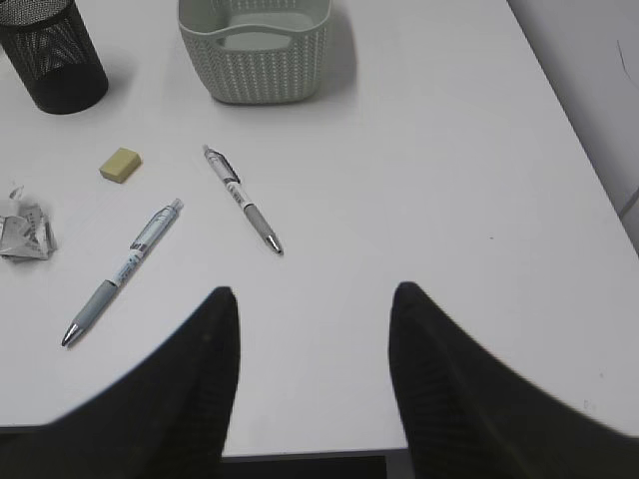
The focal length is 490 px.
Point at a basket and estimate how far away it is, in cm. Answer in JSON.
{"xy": [255, 50], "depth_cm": 45.1}
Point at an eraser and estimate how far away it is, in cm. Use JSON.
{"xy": [120, 166], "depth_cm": 45.0}
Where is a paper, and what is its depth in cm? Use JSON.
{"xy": [24, 234], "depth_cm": 39.5}
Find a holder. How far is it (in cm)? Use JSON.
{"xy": [54, 54], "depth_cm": 46.6}
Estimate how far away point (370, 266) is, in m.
0.392
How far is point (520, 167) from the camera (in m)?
0.456
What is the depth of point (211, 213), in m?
0.428
